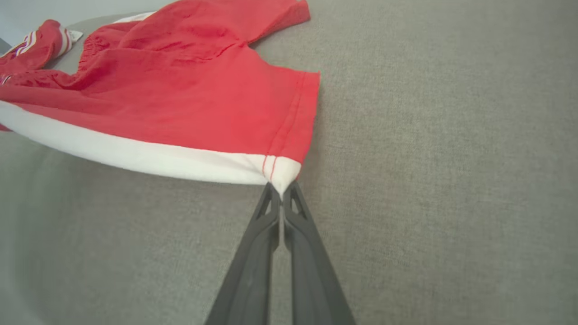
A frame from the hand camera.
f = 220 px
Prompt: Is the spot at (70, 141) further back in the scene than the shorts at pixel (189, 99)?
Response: Nope.

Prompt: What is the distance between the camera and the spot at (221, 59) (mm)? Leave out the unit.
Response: 252

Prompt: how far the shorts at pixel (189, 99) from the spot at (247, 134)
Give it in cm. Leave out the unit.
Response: 9.9

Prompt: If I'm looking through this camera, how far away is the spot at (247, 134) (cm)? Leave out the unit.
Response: 18.5

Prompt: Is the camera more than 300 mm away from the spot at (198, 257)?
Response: Nope.

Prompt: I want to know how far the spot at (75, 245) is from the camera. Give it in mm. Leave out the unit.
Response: 206

